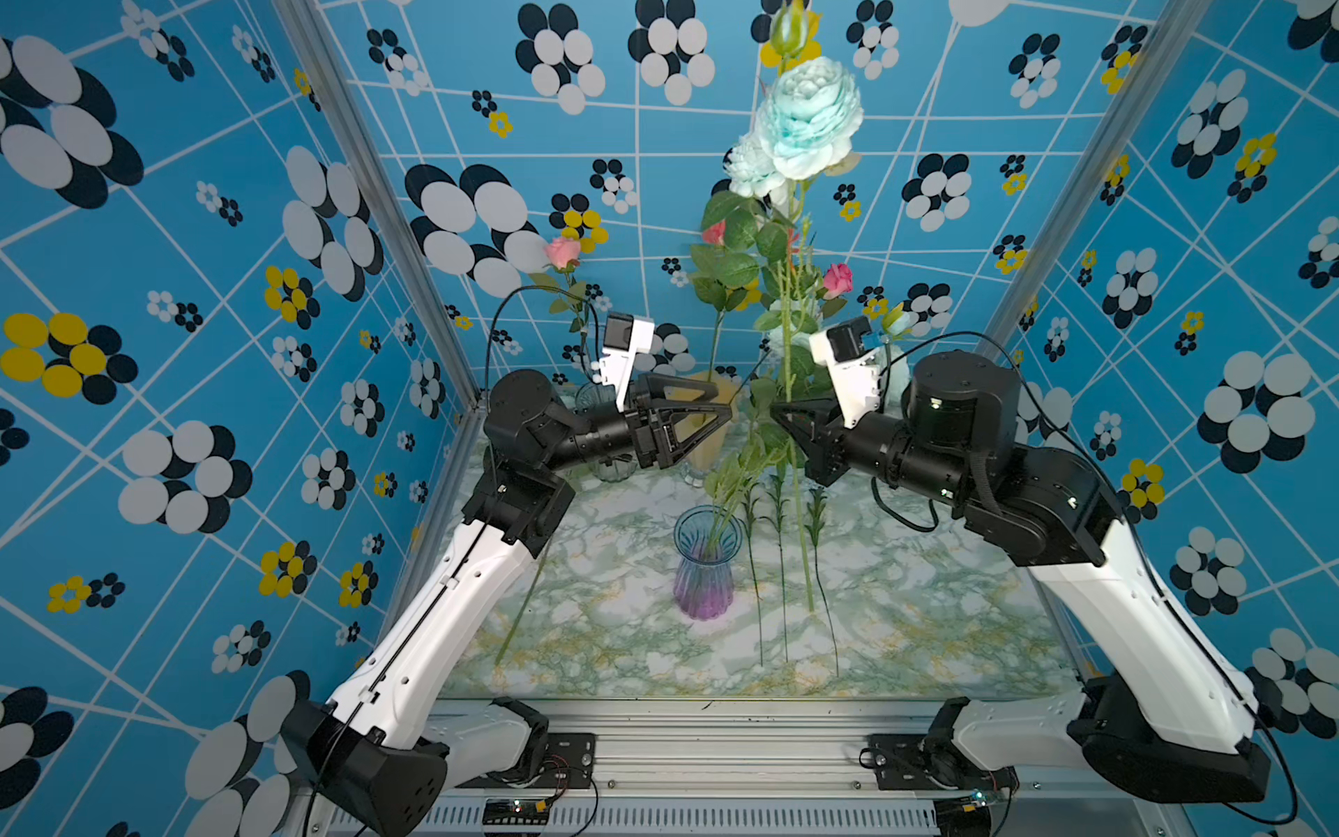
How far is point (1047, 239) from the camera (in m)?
0.93
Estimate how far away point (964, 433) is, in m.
0.38
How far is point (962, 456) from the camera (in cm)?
39.8
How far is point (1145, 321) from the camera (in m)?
0.78
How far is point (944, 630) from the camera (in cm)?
87.7
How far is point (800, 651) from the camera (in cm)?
85.5
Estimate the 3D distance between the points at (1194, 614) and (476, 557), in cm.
92.4
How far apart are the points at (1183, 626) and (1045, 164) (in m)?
0.81
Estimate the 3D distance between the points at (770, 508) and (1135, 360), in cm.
63.0
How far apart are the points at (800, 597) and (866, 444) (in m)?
0.54
